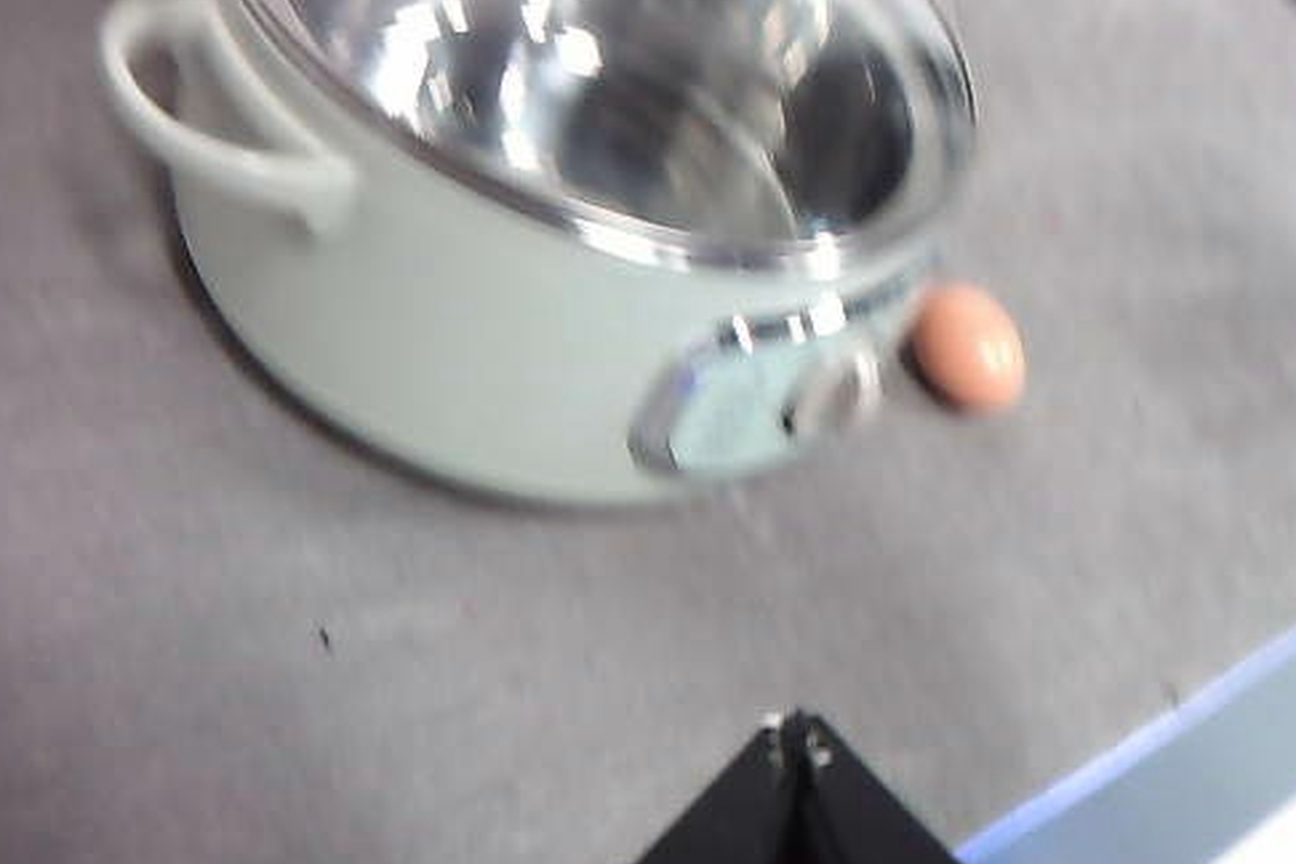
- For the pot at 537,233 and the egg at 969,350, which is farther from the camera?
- The egg
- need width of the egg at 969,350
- About 47 millimetres
